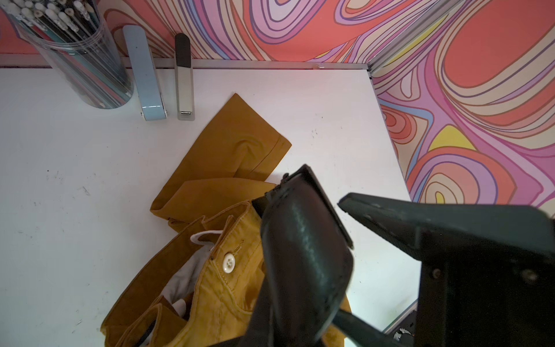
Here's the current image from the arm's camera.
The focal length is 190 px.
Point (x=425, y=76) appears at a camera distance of 61.6 centimeters.
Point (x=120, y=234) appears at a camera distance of 33.0 centimeters.
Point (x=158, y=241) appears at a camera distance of 34.9 centimeters.
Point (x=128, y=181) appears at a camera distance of 35.0 centimeters.
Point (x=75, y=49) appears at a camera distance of 24.0 centimeters.
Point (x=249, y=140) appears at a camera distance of 46.1 centimeters.
